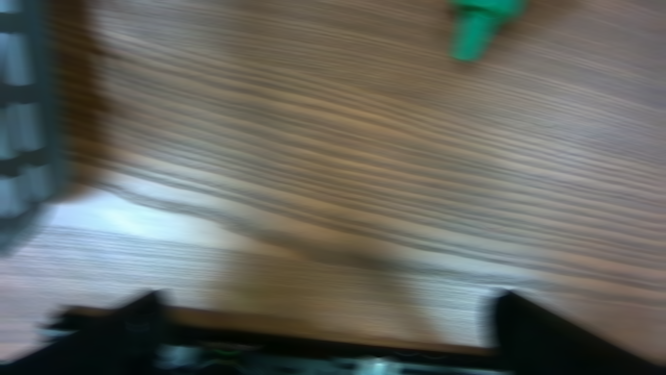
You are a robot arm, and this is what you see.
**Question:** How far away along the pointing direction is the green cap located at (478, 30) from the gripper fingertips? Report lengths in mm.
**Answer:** 180 mm.

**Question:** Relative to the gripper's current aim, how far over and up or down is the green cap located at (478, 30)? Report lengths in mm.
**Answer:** Right: 98 mm, up: 68 mm.

